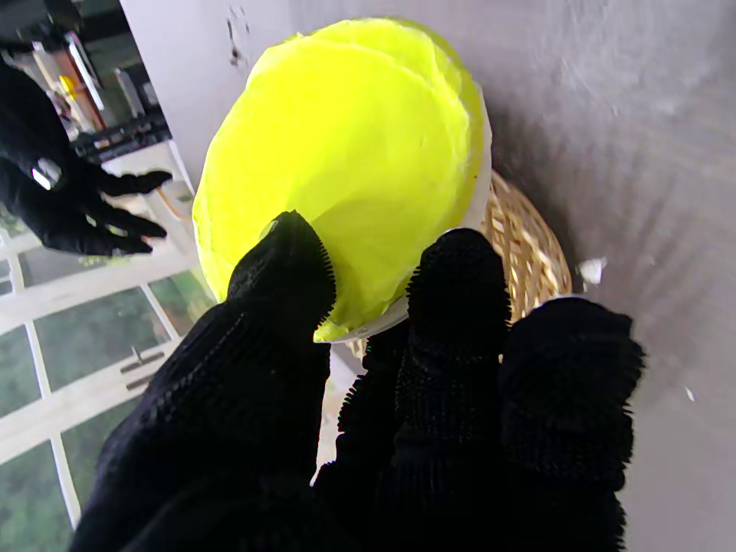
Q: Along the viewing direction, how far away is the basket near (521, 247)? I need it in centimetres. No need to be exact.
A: 23 centimetres.
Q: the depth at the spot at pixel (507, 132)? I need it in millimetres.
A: 245 millimetres.
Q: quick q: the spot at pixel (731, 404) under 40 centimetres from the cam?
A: Yes.
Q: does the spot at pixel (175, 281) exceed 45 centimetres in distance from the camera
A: Yes.
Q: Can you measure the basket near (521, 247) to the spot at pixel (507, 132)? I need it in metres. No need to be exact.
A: 0.07 metres.
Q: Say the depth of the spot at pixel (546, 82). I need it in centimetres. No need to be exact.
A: 22 centimetres.
